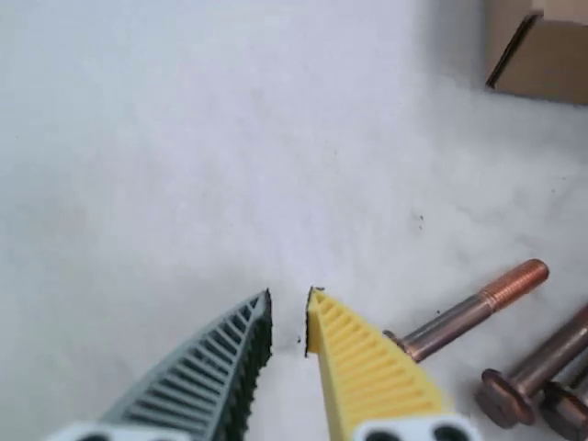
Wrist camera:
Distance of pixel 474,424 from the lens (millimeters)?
152 mm

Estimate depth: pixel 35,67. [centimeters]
21.9 cm

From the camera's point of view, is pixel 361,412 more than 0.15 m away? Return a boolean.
false

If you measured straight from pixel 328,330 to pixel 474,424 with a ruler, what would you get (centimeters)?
8.5 cm

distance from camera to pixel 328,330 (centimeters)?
10.9 cm

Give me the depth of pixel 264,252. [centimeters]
17.9 cm

